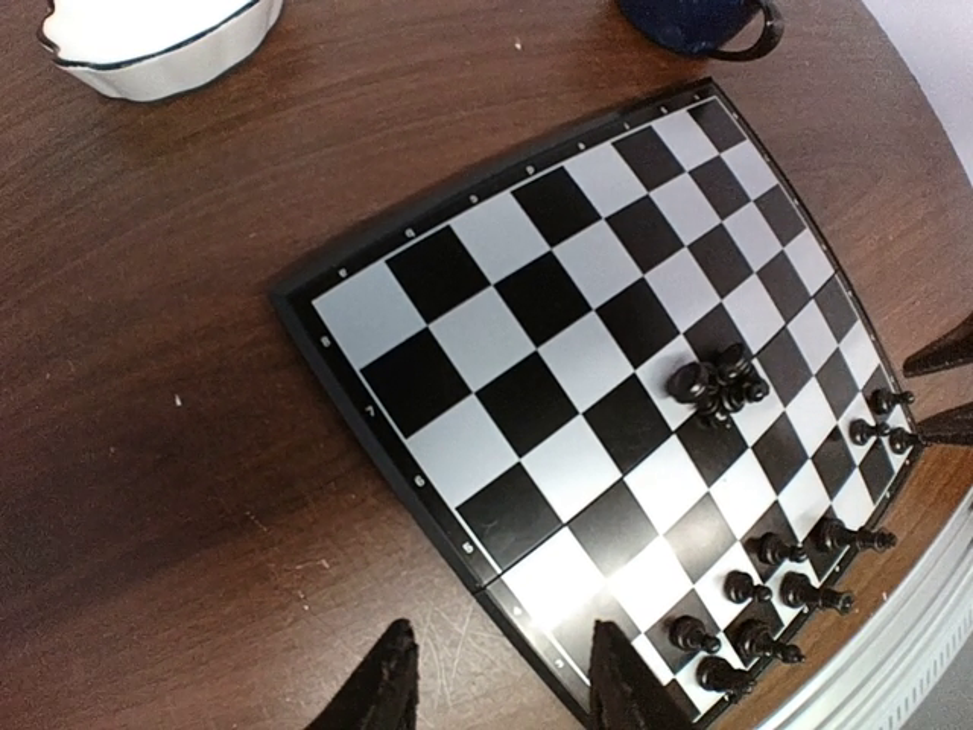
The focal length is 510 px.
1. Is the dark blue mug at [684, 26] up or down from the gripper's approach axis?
Up.
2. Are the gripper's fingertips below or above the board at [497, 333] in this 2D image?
Below.
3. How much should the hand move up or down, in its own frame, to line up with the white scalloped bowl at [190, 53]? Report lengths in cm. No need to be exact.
15 cm up.
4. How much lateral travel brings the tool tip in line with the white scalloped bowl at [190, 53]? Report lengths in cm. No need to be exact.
14 cm left.
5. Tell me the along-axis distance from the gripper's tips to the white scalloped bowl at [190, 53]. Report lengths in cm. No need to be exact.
Approx. 15 cm.
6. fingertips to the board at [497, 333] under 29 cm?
Yes.
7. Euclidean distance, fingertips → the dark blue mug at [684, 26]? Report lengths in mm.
Approx. 329 mm.
